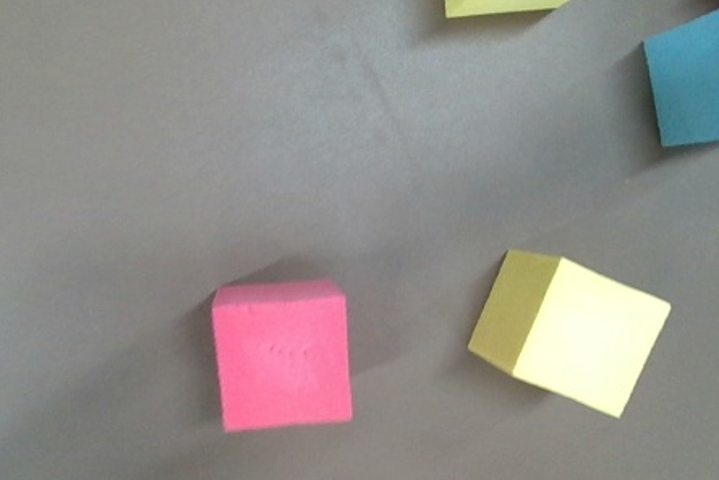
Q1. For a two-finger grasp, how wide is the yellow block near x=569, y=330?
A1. 0.083 meters.

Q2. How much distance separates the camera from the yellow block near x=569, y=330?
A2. 0.300 meters.

